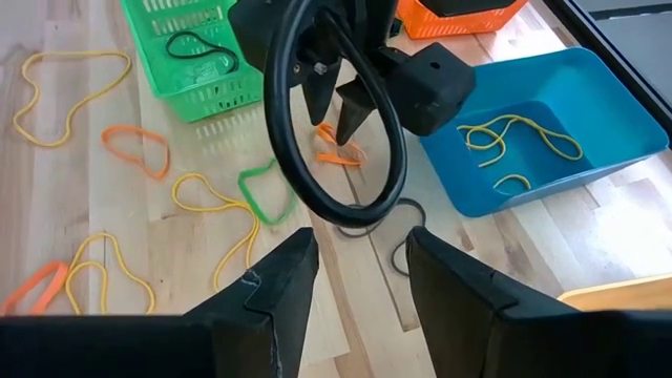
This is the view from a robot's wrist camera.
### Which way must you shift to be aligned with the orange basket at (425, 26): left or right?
Right

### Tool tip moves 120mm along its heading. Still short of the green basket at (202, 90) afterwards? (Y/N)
Y

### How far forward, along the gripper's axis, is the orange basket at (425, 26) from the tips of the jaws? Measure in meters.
0.340m

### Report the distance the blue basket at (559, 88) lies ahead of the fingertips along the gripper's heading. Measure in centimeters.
28.4cm

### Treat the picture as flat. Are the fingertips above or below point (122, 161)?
Below

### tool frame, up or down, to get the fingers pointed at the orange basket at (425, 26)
Up

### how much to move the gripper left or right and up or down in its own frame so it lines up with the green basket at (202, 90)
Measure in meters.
Left by 0.125m, then up by 0.029m

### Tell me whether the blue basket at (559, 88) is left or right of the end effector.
Right

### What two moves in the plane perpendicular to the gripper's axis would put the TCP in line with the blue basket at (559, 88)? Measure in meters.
Right by 0.231m, then up by 0.026m

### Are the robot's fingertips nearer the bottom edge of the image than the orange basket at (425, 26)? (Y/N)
Y

